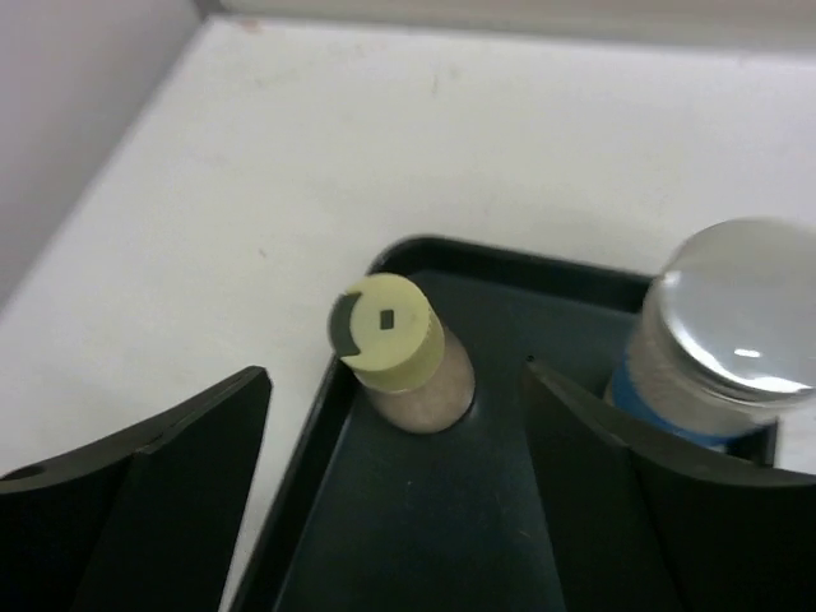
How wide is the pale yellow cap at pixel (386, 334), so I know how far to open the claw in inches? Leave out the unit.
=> 2.1
